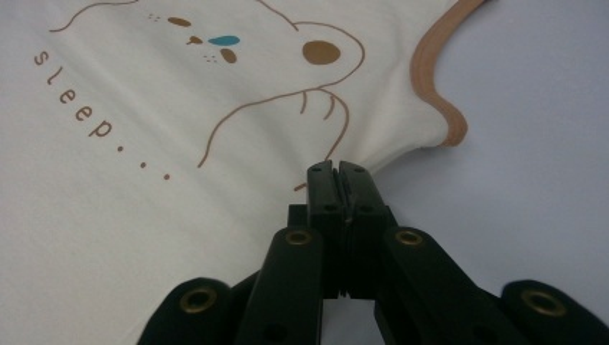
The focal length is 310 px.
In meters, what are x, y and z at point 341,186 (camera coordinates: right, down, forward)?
(0.011, 0.004, 0.095)

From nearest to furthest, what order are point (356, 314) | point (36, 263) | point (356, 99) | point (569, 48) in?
point (356, 314) → point (36, 263) → point (356, 99) → point (569, 48)

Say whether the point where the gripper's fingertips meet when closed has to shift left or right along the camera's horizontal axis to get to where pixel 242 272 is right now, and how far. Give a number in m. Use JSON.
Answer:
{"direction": "left", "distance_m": 0.027}

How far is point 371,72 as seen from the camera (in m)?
0.162

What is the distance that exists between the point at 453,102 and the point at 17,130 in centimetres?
20.6

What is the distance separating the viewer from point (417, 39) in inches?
6.88

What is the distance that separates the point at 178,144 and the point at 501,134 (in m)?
0.148

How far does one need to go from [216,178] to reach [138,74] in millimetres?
86

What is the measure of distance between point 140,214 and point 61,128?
0.076m

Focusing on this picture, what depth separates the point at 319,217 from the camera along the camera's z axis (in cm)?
7.8

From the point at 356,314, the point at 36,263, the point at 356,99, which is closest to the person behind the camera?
the point at 356,314

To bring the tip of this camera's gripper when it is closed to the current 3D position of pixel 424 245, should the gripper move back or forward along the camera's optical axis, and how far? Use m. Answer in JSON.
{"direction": "back", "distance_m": 0.043}

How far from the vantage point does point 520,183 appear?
13.1 centimetres

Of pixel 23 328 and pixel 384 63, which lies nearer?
pixel 23 328

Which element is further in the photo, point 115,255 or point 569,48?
point 569,48

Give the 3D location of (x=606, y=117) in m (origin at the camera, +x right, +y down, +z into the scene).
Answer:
(0.145, -0.026, 0.149)

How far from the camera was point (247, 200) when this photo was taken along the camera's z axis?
0.108 metres

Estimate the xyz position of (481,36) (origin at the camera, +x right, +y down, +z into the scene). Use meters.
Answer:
(0.102, -0.077, 0.177)

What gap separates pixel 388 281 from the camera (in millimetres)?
70

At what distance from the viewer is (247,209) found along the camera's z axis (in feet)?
0.348

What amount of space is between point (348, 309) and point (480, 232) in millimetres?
65

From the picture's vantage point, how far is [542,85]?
0.159 metres

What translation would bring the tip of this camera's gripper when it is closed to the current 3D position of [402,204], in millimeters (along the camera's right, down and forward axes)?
(27, 5, 0)

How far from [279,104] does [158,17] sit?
0.099 m

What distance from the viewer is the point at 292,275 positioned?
6.1cm

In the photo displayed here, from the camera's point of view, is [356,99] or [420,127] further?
[356,99]

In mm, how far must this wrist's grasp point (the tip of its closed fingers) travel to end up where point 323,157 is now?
19
